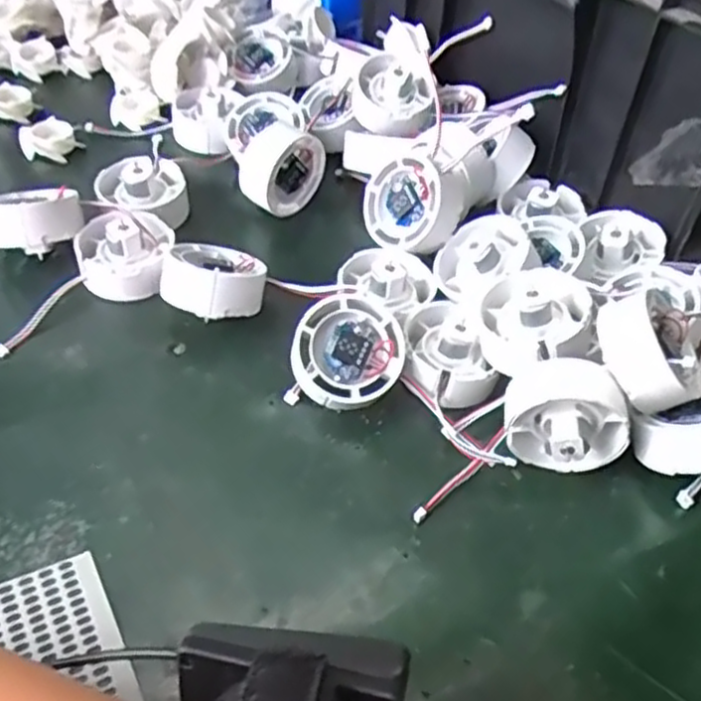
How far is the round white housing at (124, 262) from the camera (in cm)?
42.1
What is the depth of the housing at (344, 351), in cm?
37.0
